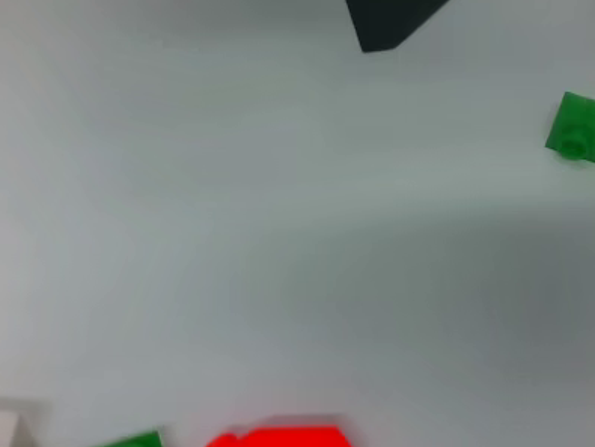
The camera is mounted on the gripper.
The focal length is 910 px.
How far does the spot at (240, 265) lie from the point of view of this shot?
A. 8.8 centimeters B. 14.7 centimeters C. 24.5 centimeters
C.
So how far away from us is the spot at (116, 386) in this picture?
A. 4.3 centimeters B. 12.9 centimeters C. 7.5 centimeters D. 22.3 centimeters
D.
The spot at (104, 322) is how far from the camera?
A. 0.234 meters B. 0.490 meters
A.
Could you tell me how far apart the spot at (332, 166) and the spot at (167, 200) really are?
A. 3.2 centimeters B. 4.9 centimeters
B.
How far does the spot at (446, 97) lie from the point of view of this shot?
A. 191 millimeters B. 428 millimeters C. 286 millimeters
C.
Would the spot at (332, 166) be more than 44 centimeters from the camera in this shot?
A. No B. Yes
A.
